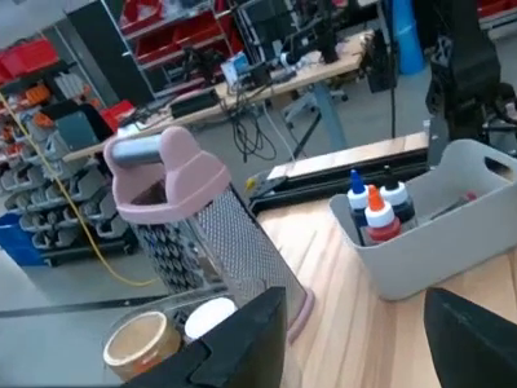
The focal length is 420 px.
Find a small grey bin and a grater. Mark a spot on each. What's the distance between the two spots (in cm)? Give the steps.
Small grey bin: at (473, 233), depth ≈ 41.0 cm
Grater: at (208, 247), depth ≈ 38.3 cm
Offset across the image ≈ 25.3 cm
Depth offset = 41.0 - 38.3 = 2.7 cm
Straight-line distance = √(offset across the image² + depth offset²) = √(25.3² + 2.7²) = 25.4 cm
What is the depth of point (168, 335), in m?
0.349
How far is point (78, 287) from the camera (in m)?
2.756
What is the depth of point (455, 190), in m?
0.530
